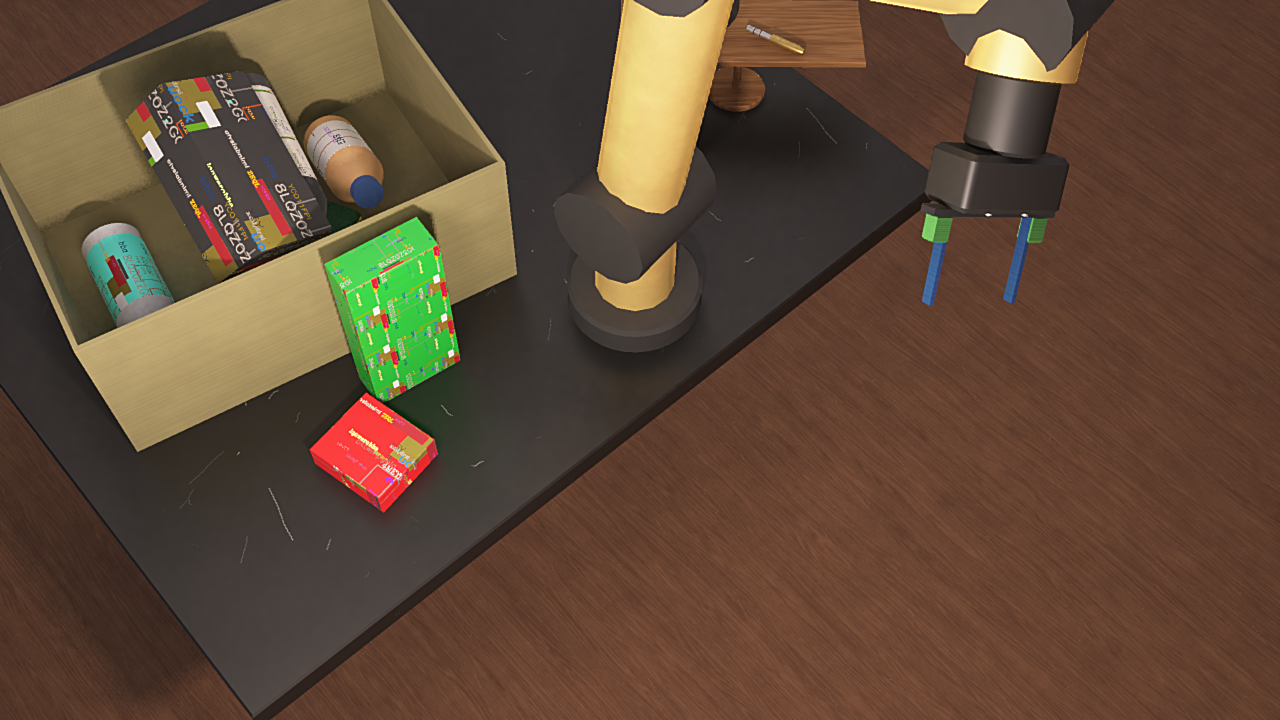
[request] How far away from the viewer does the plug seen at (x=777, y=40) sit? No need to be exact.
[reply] About 1.4 meters.
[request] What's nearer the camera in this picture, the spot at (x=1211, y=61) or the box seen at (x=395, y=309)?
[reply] The box seen at (x=395, y=309).
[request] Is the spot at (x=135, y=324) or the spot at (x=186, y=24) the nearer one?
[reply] The spot at (x=135, y=324).
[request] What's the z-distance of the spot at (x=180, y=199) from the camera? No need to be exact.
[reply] About 1.2 meters.
